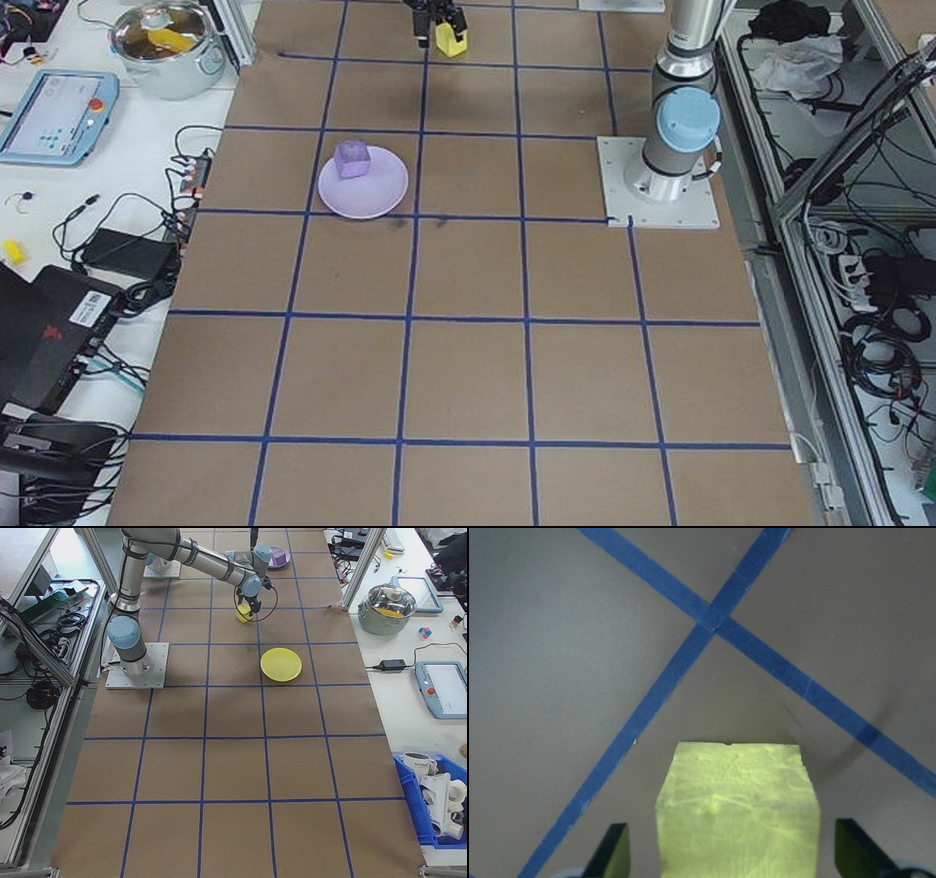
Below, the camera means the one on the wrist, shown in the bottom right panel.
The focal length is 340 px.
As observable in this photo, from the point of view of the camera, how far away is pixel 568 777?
193 millimetres

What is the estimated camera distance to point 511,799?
203 mm

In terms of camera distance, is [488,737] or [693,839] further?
[488,737]

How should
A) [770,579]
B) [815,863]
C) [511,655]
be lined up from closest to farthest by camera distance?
[815,863] → [770,579] → [511,655]

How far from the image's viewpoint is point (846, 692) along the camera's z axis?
0.16 metres

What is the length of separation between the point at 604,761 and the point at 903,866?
174 millimetres

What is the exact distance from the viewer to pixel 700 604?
157 mm

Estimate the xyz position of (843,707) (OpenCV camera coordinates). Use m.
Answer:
(0.067, 0.002, 0.163)

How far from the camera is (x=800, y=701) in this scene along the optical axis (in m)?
0.16

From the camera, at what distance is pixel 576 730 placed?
0.18 metres

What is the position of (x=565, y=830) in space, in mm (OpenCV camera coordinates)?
(-85, 78, 205)

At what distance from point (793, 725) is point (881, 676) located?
4.6cm

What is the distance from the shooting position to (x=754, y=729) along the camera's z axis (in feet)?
0.56

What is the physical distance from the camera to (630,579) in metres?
0.16

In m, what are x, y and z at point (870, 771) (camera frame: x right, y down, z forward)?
(0.083, 0.035, 0.170)

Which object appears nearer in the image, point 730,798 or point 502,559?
point 730,798

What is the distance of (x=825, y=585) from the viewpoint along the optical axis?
0.485 ft

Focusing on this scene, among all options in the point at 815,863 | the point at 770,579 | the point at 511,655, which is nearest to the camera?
the point at 815,863

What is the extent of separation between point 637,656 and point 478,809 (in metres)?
0.15

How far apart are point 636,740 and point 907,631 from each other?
14.1 centimetres

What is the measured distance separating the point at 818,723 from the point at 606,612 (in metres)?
0.12

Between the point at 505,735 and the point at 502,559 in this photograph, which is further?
the point at 505,735
